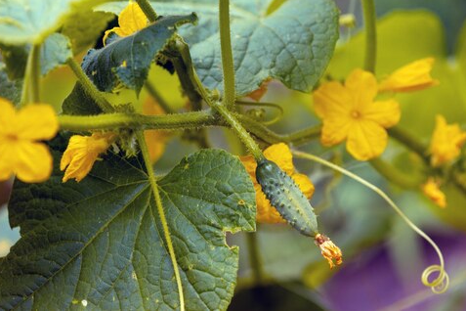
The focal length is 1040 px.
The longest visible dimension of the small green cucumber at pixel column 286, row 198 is 4 cm.
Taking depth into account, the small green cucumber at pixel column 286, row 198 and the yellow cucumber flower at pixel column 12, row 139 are 13 cm apart.
